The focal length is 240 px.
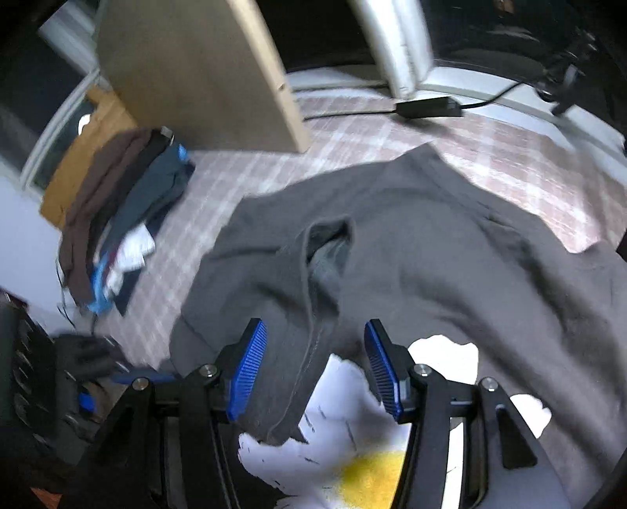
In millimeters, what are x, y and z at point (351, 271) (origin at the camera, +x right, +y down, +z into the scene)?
(23, 6, 143)

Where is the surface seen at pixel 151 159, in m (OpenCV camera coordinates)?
(-0.219, -0.139, 0.254)

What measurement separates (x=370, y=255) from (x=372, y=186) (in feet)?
0.184

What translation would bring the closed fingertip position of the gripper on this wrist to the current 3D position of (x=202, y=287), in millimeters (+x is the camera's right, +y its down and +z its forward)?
(-90, -15, 51)

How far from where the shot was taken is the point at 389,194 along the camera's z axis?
15.8 centimetres

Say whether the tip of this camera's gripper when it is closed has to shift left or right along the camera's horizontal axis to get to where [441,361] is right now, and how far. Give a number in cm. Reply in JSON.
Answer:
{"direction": "right", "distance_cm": 7.7}

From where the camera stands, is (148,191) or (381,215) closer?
(381,215)

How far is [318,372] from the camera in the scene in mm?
132

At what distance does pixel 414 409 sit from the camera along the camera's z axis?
0.201 ft

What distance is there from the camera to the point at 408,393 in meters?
0.067

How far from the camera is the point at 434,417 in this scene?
51 mm

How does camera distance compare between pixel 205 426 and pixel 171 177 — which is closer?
pixel 205 426

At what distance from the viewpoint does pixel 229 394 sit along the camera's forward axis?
0.066m

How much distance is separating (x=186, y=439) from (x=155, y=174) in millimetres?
319

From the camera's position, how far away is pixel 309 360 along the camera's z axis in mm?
135

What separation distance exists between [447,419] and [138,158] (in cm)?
38.8

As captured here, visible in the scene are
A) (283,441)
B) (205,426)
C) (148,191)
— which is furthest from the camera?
(148,191)

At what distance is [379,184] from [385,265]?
6.3 cm

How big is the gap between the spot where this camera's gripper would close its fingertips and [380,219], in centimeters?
8.0

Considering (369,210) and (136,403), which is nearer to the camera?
(136,403)

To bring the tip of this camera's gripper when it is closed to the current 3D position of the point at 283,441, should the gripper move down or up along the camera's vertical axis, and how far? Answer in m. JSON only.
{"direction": "down", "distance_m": 0.078}

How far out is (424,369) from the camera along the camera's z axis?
0.240 feet

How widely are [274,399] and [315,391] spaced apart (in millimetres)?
26

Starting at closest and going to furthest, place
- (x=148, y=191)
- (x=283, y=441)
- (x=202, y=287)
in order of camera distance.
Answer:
(x=283, y=441), (x=202, y=287), (x=148, y=191)

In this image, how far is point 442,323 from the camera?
130mm

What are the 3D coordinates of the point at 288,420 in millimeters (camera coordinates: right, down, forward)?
(-15, 97, 124)
